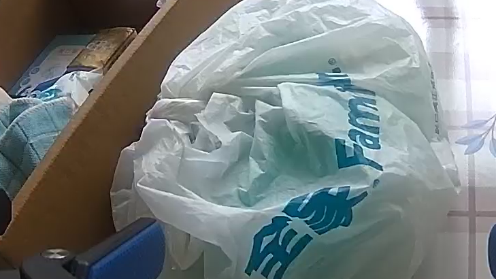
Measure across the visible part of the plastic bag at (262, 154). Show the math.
True span ~ 15.5 cm
Edge pixels: (161, 93), (425, 252)
Span in the image = sqrt((425 - 161)**2 + (252 - 93)**2) = 308 px
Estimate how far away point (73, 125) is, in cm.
27.3
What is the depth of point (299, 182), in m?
0.213
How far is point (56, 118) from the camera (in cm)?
35.0
